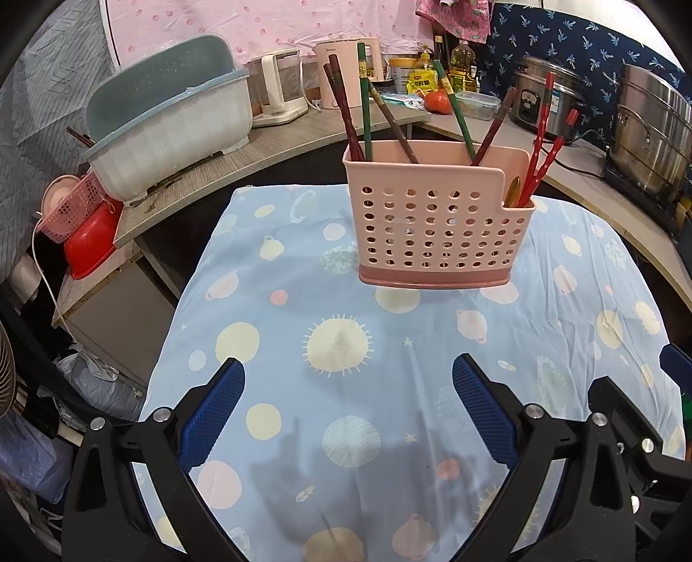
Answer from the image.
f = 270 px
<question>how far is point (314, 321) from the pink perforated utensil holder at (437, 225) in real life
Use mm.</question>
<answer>roughly 158 mm</answer>
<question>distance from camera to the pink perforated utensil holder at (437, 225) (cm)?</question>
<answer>roughly 23.2 cm</answer>
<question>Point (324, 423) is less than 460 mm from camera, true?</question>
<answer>yes</answer>
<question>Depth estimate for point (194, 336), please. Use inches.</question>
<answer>roughly 10.8 in</answer>
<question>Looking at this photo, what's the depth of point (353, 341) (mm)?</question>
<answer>roughly 260 mm</answer>
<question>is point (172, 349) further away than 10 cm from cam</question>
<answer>yes</answer>
